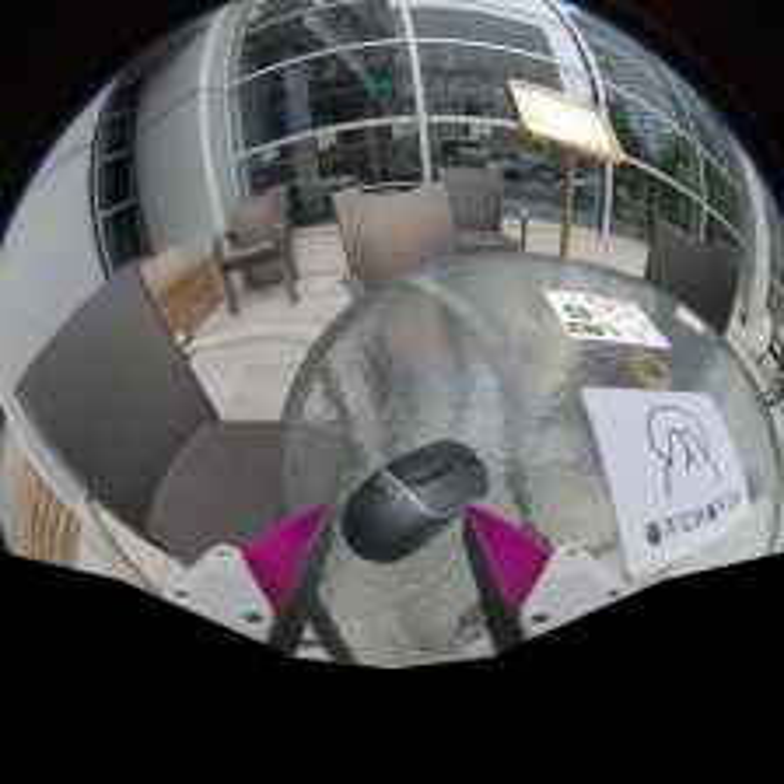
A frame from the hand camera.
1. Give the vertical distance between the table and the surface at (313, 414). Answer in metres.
Around 0.000 metres
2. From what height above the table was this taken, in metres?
Around 0.217 metres
